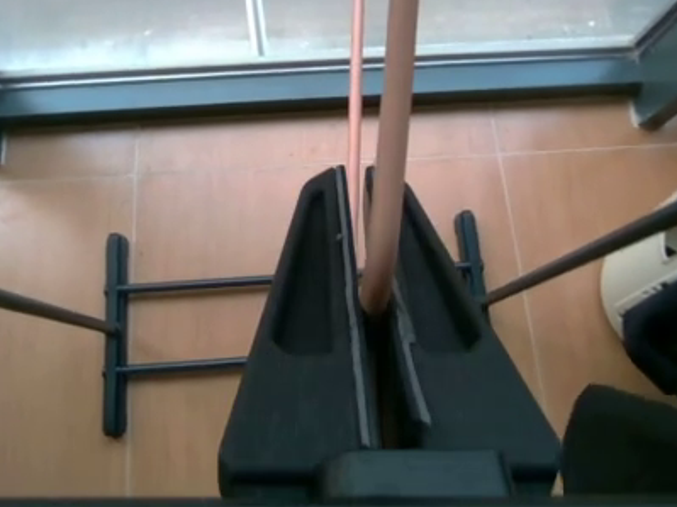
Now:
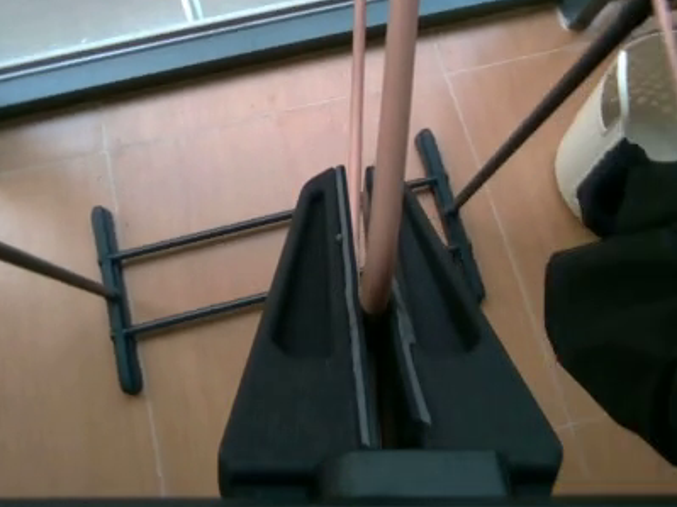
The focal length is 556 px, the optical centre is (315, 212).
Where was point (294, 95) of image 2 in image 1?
[337, 150]
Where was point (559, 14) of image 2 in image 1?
[631, 109]
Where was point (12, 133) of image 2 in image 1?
[46, 141]
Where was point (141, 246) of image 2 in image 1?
[151, 283]
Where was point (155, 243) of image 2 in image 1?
[166, 282]
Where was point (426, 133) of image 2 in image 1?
[467, 214]
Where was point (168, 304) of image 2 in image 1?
[168, 349]
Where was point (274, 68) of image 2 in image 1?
[321, 118]
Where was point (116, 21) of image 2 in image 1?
[169, 47]
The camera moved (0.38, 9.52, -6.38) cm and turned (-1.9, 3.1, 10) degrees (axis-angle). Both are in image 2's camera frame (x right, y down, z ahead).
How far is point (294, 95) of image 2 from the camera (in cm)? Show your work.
Match in image 1: (337, 150)
Lens distortion: small
Corrected for the turn = (337, 150) rotated by (1.9, -3.1, -10) degrees = (294, 131)
Shift in y = 131 − 95 = 36 px
Pixels from centre = 131 − 212 = -81 px
Depth = (focal length × move down − pixels from centre × move ahead) ÷ shift = (556 × 9.52 − (-81) × (-6.38)) ÷ 36 = (5293.12 − 516.78) ÷ 36 = 4776.34 ÷ 36 = 132.7 cm
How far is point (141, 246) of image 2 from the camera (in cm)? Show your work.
Match in image 1: (151, 283)
Lens distortion: small
Corrected for the turn = (151, 283) rotated by (1.9, -3.1, -10) degrees = (132, 296)
Shift in y = 296 − 246 = 50 px
Pixels from centre = 296 − 212 = 84 px
Depth = (focal length × move down − pixels from centre × move ahead) ÷ shift = (556 × 9.52 − 84 × (-6.38)) ÷ 50 = (5293.12 − (-535.92)) ÷ 50 = 5829.04 ÷ 50 = 116.6 cm
